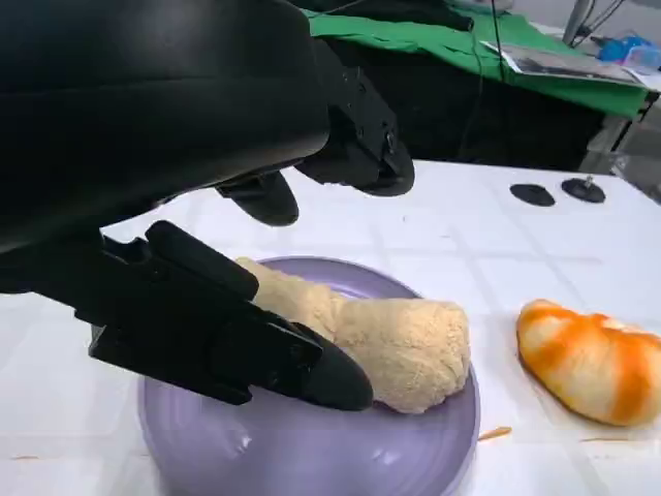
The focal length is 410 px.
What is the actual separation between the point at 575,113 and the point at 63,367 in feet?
3.01

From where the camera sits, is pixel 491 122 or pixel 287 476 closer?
pixel 287 476

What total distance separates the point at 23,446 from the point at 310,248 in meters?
0.24

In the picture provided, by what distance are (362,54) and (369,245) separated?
486mm

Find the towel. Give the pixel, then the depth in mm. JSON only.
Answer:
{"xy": [382, 342], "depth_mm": 224}

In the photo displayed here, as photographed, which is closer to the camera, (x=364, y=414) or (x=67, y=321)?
(x=364, y=414)

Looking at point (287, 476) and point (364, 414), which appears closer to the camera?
point (287, 476)

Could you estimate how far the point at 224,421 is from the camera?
0.752ft

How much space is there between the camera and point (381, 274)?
1.039 ft

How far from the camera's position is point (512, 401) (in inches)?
10.66

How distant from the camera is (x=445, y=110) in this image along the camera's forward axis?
79.7 centimetres

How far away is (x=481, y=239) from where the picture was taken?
0.43 metres

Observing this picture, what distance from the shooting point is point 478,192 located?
1.709ft

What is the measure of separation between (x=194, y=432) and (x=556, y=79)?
83.4cm

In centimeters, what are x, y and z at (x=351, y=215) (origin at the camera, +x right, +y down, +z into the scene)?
(1.7, -3.7, 44.0)

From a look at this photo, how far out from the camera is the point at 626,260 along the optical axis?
0.43 m

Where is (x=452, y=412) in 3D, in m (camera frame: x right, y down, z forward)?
(0.068, 0.096, 0.237)

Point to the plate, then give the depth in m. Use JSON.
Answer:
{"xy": [310, 456], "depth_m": 0.222}

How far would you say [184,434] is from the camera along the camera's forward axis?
215 mm
